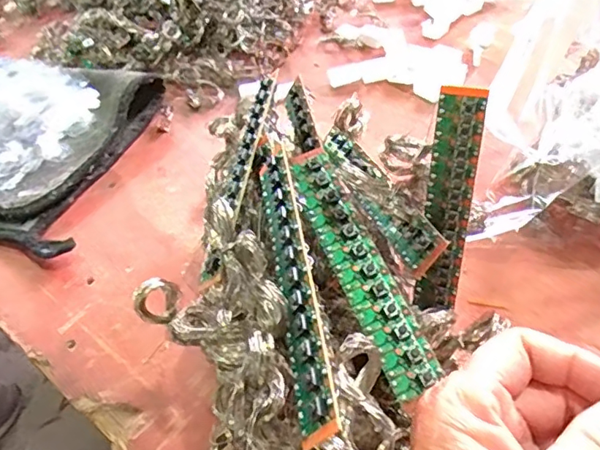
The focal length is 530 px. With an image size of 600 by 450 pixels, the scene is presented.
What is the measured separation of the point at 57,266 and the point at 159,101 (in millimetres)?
189

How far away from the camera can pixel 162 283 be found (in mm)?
248

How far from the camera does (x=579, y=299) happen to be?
0.308 m

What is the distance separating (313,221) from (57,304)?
0.196m

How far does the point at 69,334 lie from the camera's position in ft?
1.083

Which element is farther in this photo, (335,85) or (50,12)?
(50,12)

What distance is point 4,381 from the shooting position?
3.049ft

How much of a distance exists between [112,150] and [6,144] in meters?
0.088

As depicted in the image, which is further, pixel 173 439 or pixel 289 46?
pixel 289 46

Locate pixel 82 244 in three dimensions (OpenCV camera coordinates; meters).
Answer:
(-0.149, 0.013, 0.375)

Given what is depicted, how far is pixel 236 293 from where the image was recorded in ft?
0.738

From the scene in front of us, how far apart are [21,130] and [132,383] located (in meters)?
0.270

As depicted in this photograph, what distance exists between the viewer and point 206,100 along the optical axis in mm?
486

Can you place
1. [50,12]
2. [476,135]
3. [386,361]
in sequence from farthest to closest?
1. [50,12]
2. [476,135]
3. [386,361]

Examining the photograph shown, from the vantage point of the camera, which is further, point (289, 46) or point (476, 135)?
point (289, 46)

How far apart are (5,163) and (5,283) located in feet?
0.394

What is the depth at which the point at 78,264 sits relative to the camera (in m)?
0.364

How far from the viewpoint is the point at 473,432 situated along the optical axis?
0.584 feet

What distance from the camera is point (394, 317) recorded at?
220 mm

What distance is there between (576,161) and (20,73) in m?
0.499

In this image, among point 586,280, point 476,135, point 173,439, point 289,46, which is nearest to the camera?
point 476,135

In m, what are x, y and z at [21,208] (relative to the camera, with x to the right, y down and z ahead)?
(-0.204, -0.012, 0.401)

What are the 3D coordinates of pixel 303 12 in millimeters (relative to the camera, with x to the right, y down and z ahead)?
(4, -231, 583)
